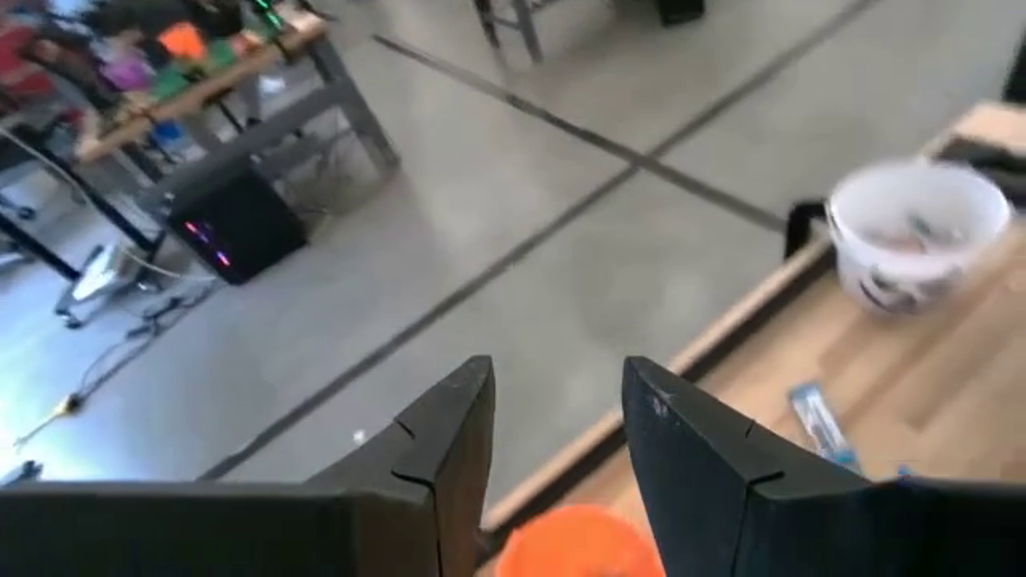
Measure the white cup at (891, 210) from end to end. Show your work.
Actual span ≈ 15.0 cm
Edge pixels: (852, 174), (961, 275)
Span in pixels = sqrt((961 - 852)^2 + (275 - 174)^2) = 149 px
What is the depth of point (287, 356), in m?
2.248
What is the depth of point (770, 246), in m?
1.807
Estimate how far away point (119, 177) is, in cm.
248.7
